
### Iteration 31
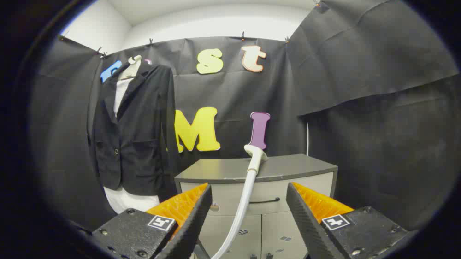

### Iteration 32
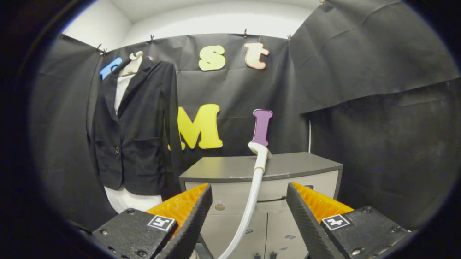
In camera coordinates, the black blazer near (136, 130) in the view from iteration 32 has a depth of 50.1 cm.
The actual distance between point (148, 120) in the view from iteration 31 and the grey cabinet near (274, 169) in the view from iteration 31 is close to 52.0 cm.
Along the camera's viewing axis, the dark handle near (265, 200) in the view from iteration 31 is 39.6 cm out.
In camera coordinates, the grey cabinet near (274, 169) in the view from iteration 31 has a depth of 46.9 cm.
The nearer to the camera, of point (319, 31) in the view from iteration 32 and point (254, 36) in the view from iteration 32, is point (319, 31) in the view from iteration 32.
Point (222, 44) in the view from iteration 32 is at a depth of 96.5 cm.
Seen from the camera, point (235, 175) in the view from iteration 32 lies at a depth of 43.1 cm.
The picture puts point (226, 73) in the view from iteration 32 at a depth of 96.6 cm.
